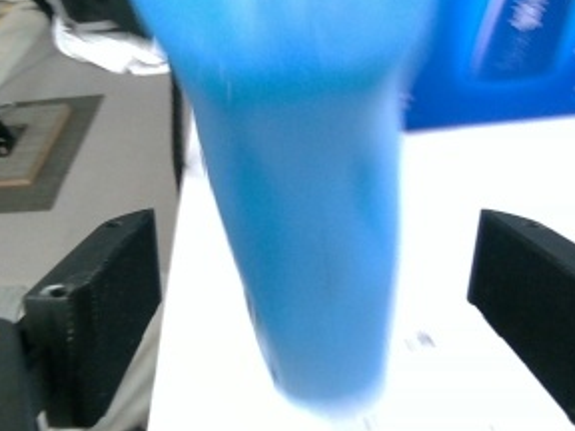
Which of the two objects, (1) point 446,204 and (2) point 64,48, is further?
(2) point 64,48

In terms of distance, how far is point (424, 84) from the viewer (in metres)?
0.346

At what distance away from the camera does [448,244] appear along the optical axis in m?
0.300

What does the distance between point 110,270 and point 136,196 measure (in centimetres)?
124.3

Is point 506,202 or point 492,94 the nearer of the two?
point 506,202

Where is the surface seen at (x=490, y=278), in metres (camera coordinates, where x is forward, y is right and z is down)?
(0.102, 0.047, 0.015)

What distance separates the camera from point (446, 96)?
1.167 ft

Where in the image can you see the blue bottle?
(302, 220)

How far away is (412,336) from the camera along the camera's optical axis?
261mm

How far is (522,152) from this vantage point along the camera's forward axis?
351mm

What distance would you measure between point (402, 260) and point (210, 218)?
146mm

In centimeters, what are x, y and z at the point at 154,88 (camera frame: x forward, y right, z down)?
(161.7, -50.2, -47.9)

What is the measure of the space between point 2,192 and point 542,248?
154.6cm

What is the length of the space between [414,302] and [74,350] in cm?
23.7

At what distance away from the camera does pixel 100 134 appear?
1460mm

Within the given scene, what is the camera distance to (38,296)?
0.067m

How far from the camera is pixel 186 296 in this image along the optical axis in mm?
293

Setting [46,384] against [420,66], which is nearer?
[46,384]
